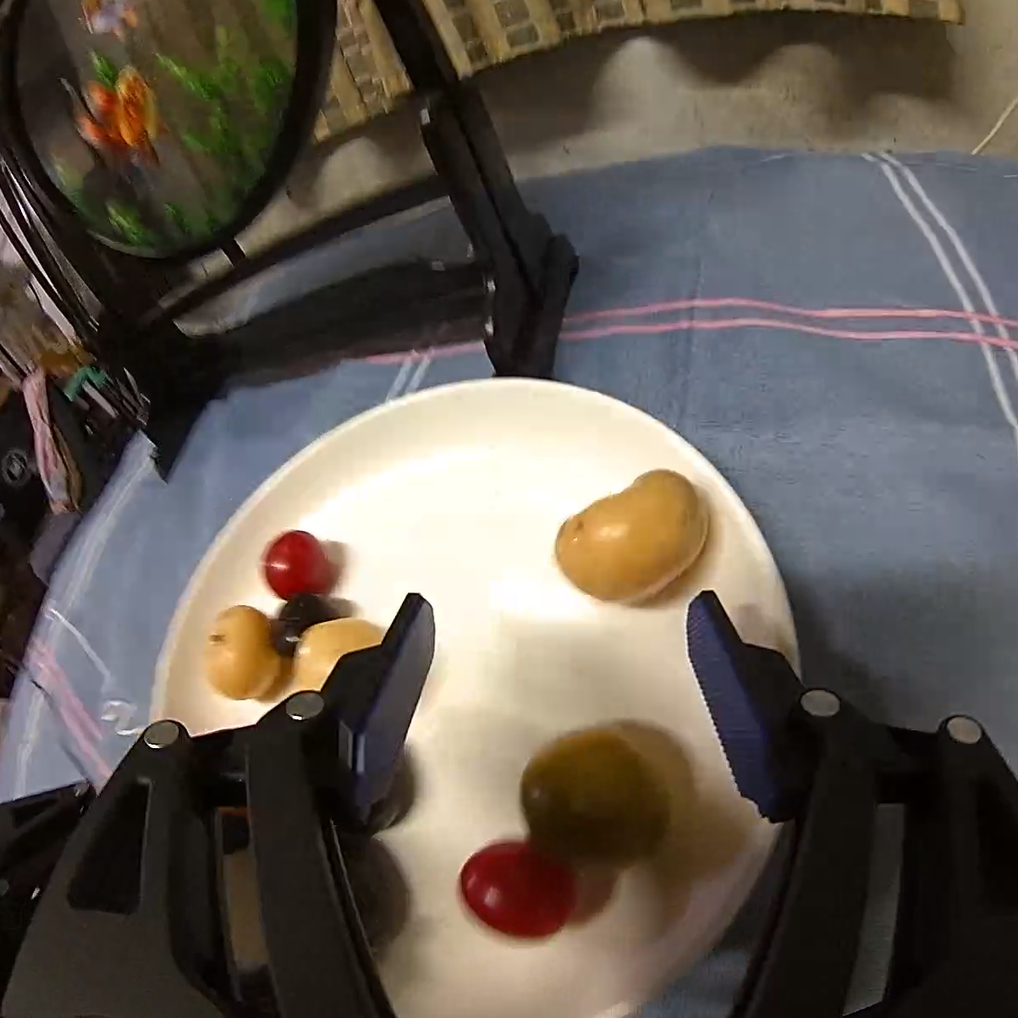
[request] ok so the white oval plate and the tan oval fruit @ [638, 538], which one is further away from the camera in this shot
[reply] The white oval plate.
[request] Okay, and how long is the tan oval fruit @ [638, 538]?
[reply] 0.045 m.
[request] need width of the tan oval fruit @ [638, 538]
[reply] 0.031 m.
